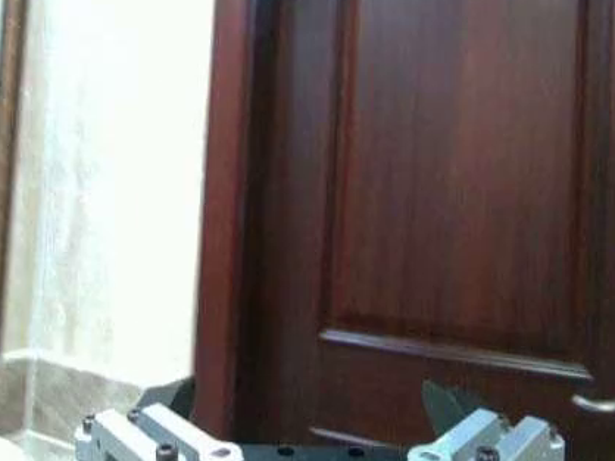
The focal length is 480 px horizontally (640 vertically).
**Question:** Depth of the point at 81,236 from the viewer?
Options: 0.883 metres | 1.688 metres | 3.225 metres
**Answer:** 0.883 metres

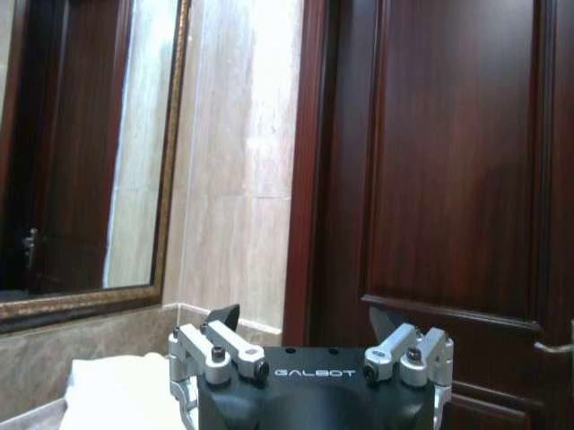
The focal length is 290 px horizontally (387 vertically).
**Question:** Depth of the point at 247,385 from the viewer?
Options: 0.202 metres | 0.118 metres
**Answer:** 0.118 metres

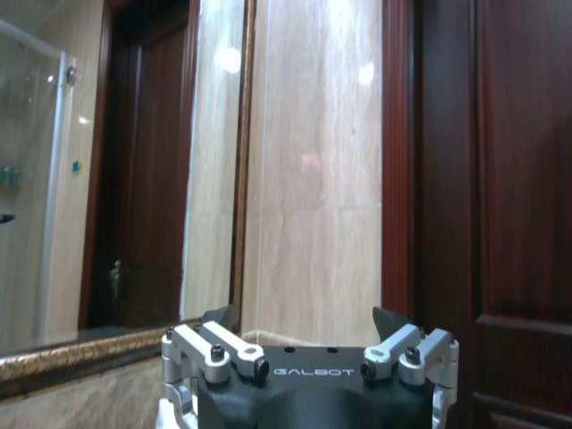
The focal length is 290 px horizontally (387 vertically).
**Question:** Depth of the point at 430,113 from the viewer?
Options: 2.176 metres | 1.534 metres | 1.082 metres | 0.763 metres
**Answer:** 0.763 metres

